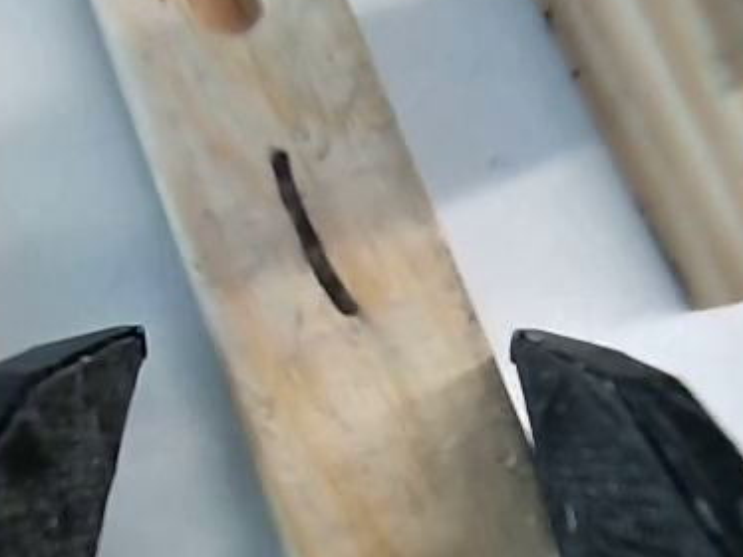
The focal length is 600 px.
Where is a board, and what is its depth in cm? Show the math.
Position in the image: (388, 444)
Edge pixels: (177, 241), (409, 159)
Apparent size = √((409 − 177)² + (241 − 159)²) = 246 px
Physical size ≈ 4.1 cm
Depth = focal length × physical size / apparent size = 600 × 4.1 / 246 = 10.0 cm
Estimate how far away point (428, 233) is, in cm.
10.0
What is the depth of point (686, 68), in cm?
10.8
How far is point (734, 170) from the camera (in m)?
0.106
